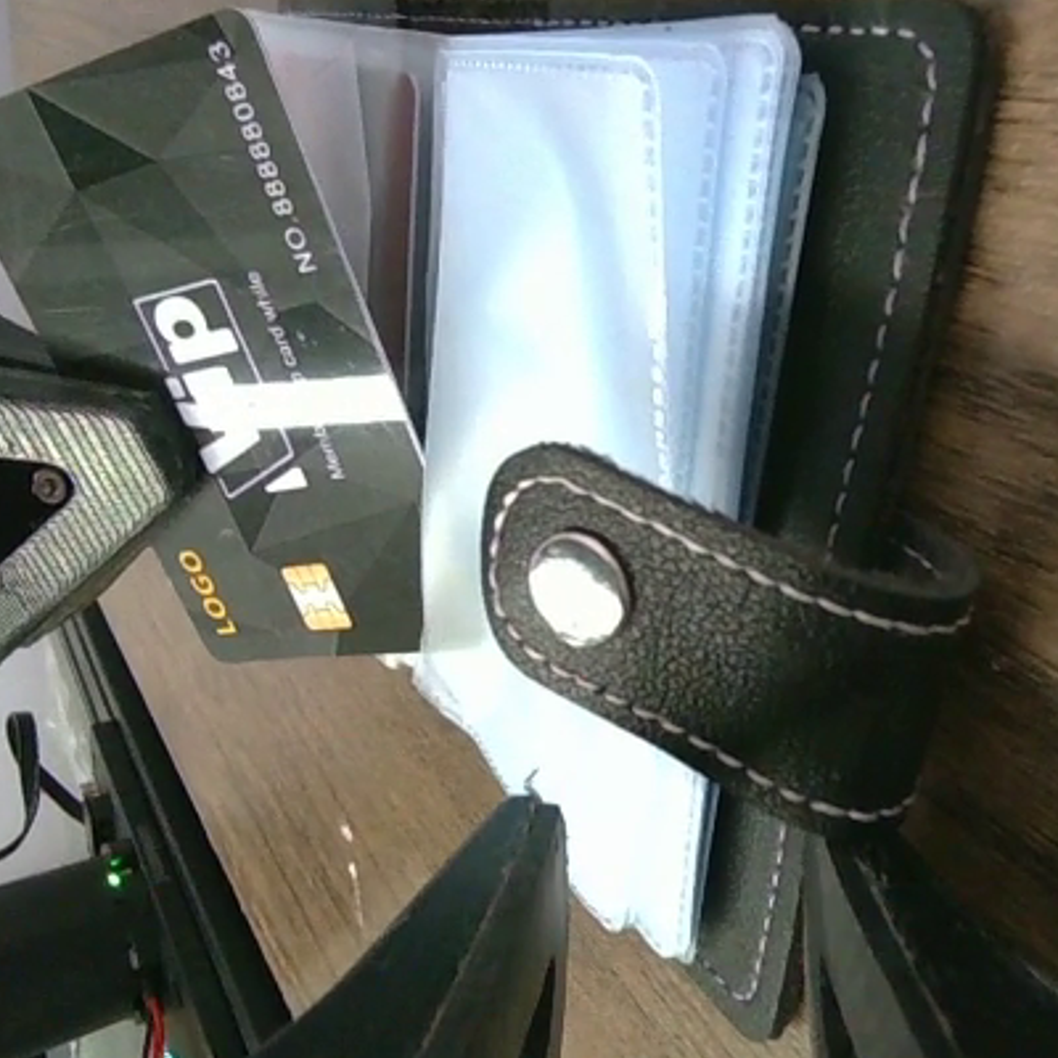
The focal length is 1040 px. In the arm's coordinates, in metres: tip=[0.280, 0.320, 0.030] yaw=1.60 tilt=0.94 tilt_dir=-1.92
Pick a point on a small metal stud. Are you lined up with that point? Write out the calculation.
Small metal stud: at (580, 588)
Where the gripper would land if it went straight down: (777, 821)
Gap right in the picture: about 0.003 m
Gap up in the picture: about 0.028 m
Picture right, in the arm's axes = (cos(yaw), sin(yaw)) = (cos(1.60), sin(1.60)) = (-0.029, 1.000)
Picture up, in the arm's axes = (-sin(yaw), cos(yaw)) = (-1.000, -0.029)
Move = gap right * picture right + gap up * picture up = 0.003 * (-0.029, 1.000) + 0.028 * (-1.000, -0.029) = (-0.028, 0.002) m
Goal = tip + move = (0.280, 0.320) + (-0.028, 0.002) = (0.252, 0.322) m
Distance to move = sqrt((-0.028)^2 + 0.002^2) = 0.028 m
Lined up (within 0.02 m)? 0.028 >= 0.02, so no
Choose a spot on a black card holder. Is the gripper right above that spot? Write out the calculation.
Black card holder: at (903, 67)
Where the gripper would land if it went straight down: (777, 821)
Gap right in the picture: about 0.015 m
Gap up in the picture: about 0.069 m
Picture right, in the arm's axes = (cos(yaw), sin(yaw)) = (cos(1.60), sin(1.60)) = (-0.029, 1.000)
Picture up, in the arm's axes = (-sin(yaw), cos(yaw)) = (-1.000, -0.029)
Move = gap right * picture right + gap up * picture up = 0.015 * (-0.029, 1.000) + 0.069 * (-1.000, -0.029) = (-0.069, 0.013) m
Goal = tip + move = (0.280, 0.320) + (-0.069, 0.013) = (0.211, 0.333) m
Distance to move = sqrt((-0.069)^2 + 0.013^2) = 0.070 m
Lined up (within 0.02 m)? 0.070 >= 0.02, so no
